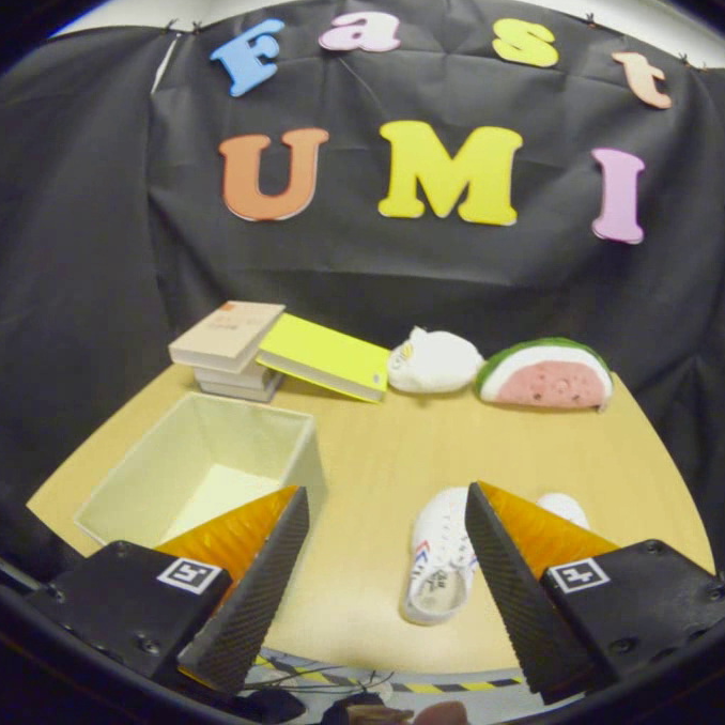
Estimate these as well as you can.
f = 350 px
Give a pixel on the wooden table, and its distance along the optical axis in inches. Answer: [404, 447], 22.0 inches
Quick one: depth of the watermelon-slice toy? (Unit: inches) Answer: 24.4 inches.
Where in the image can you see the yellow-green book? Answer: [326, 356]
